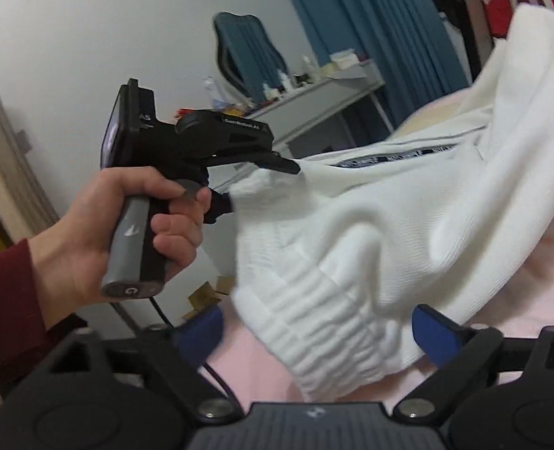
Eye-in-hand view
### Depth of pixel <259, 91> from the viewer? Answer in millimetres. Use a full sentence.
Relative to the camera, pixel <259, 91> sits at a depth of 1746 millimetres.

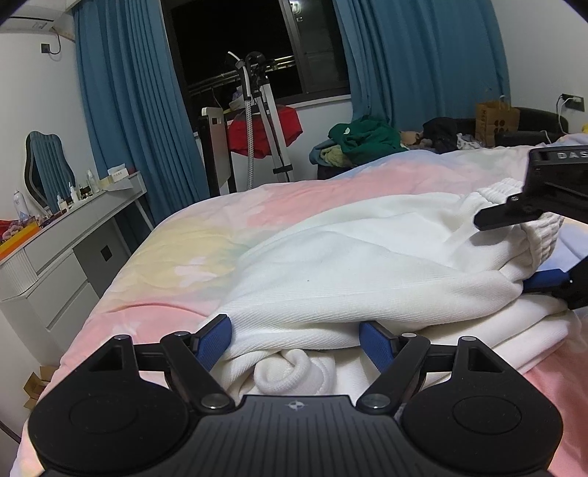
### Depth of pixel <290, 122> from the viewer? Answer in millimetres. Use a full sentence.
Relative to the camera, pixel <290, 122> sits at a depth of 1379 millimetres.

